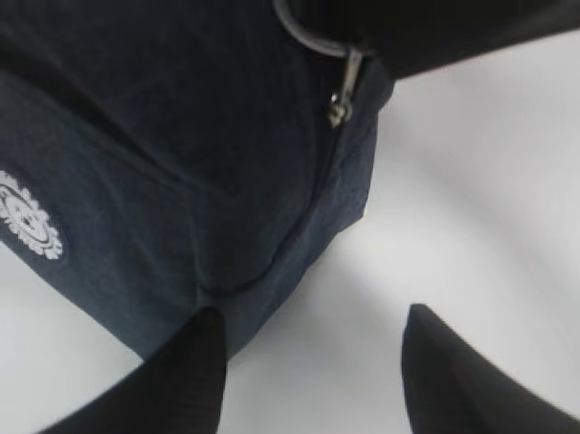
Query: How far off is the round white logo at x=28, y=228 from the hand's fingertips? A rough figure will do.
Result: The round white logo at x=28, y=228 is 10 cm away.
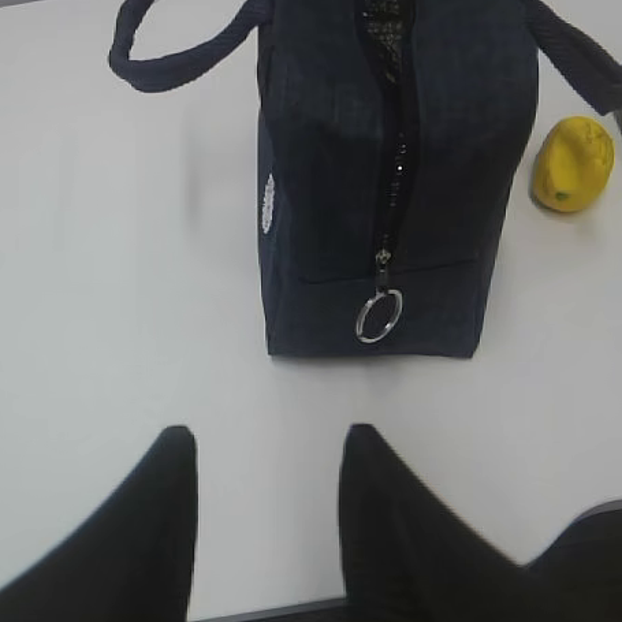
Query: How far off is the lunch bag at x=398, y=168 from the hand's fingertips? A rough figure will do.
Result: The lunch bag at x=398, y=168 is 19 cm away.
